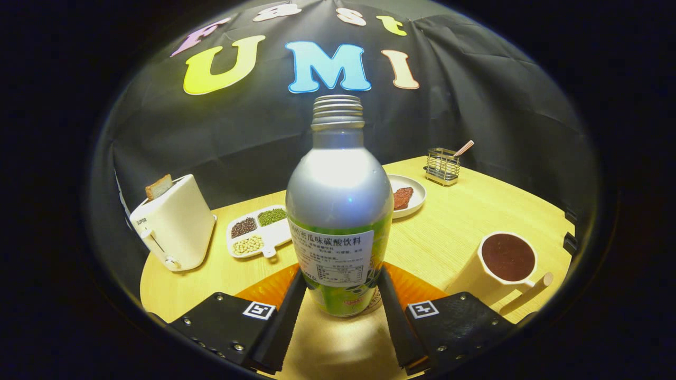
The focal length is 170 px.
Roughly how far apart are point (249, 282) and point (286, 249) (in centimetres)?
9.4

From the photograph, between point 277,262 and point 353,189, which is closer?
point 353,189

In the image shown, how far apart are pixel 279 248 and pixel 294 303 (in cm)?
19.6

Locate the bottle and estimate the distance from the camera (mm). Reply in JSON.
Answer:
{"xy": [338, 211], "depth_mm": 78}

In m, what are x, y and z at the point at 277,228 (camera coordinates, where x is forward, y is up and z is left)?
(0.311, -0.071, 0.127)

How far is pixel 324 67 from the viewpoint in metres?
0.452

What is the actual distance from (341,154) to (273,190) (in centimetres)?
52.1

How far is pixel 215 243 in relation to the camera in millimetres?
284

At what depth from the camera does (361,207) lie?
79 millimetres

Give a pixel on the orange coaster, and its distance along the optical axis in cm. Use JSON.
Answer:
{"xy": [269, 288], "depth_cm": 9.4}

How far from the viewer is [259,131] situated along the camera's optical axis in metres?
0.460

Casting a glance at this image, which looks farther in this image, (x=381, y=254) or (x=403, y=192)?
(x=403, y=192)

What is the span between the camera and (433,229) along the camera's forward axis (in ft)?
0.924

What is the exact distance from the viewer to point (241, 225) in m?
0.329

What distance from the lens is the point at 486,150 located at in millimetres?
622

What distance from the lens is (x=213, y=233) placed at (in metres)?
0.317

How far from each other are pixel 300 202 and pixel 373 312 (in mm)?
178

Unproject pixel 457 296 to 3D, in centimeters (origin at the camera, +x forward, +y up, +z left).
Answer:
(6.6, -6.5, -6.5)

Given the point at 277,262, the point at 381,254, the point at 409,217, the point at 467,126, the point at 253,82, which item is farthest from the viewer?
the point at 467,126
